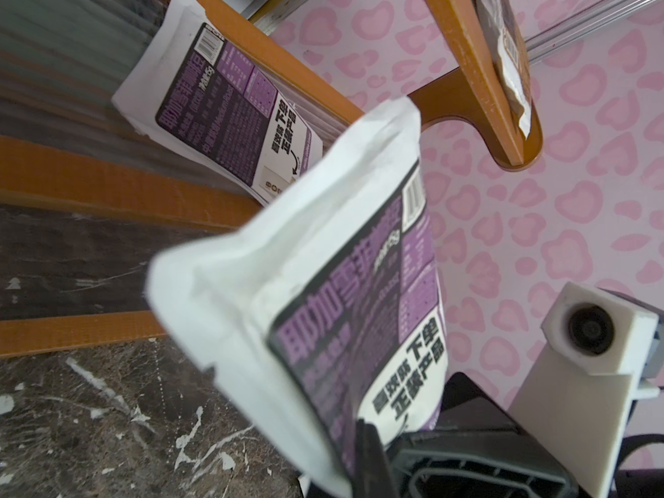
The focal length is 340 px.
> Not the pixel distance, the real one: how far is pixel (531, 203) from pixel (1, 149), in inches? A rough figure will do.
28 in
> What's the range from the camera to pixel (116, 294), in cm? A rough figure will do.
28 cm
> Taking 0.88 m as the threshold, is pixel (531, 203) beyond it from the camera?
no
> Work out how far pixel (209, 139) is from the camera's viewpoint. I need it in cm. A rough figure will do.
18 cm
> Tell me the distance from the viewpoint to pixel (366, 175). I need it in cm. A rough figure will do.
8 cm
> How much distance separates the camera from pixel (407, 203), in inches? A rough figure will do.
4 in
